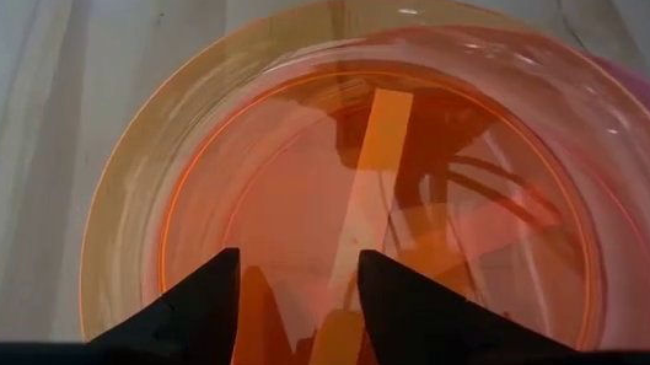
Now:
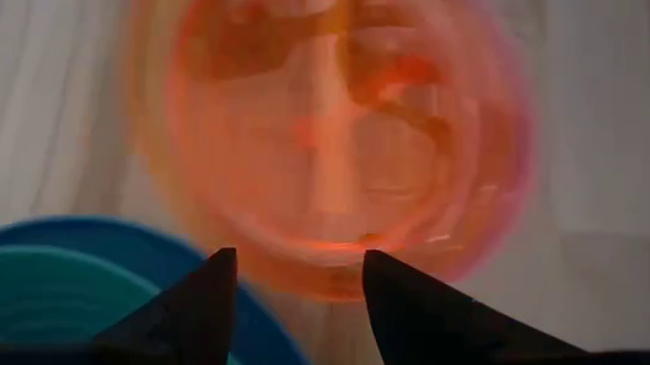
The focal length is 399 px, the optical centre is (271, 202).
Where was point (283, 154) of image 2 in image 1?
[279, 274]
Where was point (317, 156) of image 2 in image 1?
[333, 271]
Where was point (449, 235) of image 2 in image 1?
out of view
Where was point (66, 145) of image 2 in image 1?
out of view
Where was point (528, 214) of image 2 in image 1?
out of view
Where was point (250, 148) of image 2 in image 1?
hidden
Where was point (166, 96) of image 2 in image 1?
[106, 207]
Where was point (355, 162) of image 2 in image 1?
hidden
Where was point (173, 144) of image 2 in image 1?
[117, 277]
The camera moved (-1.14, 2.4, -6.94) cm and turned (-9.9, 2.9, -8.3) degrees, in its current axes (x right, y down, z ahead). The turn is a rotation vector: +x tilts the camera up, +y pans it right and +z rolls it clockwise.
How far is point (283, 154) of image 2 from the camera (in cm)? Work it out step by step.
Same point in image 1: (279, 274)
Lens distortion: small
Corrected for the turn = (279, 274) rotated by (9.9, -2.9, 8.3) degrees = (253, 203)
Disparity in y = 203 − 154 = 49 px
Pixels from centre = 203 − 202 = 1 px
Depth = (focal length × move down − pixels from centre × move ahead) / disparity = (399 × 2.4 − 1 × (-6.94)) / 49 = (957.6 − (-6.94)) / 49 = 964.54 / 49 = 19.7 cm
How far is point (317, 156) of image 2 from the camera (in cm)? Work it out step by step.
Same point in image 1: (333, 271)
Lens distortion: small
Corrected for the turn = (333, 271) rotated by (9.9, -2.9, 8.3) degrees = (306, 208)
Disparity in y = 208 − 156 = 52 px
Pixels from centre = 208 − 202 = 6 px
Depth = (focal length × move down − pixels from centre × move ahead) / disparity = (399 × 2.4 − 6 × (-6.94)) / 52 = (957.6 − (-41.64)) / 52 = 999.24 / 52 = 19.2 cm
